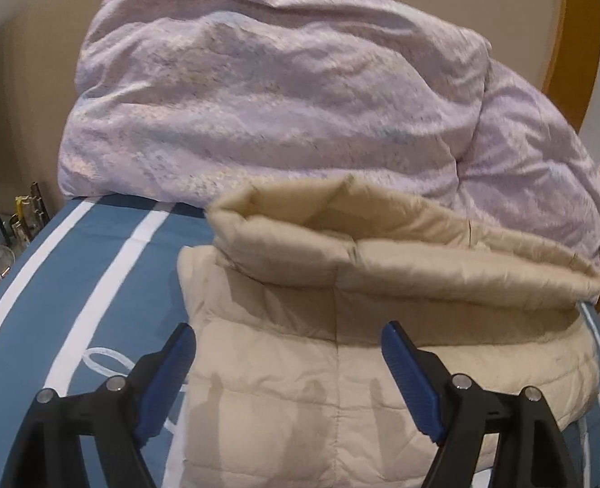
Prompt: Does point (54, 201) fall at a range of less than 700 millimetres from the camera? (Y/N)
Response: Y

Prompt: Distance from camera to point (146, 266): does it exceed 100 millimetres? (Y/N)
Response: Y

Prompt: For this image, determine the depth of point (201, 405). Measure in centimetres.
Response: I'd estimate 11.7 centimetres.

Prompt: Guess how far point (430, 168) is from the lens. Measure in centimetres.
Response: It's 34.7 centimetres away.

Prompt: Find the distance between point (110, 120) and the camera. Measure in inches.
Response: That's 11.0 inches.

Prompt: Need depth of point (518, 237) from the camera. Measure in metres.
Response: The depth is 0.192 metres.

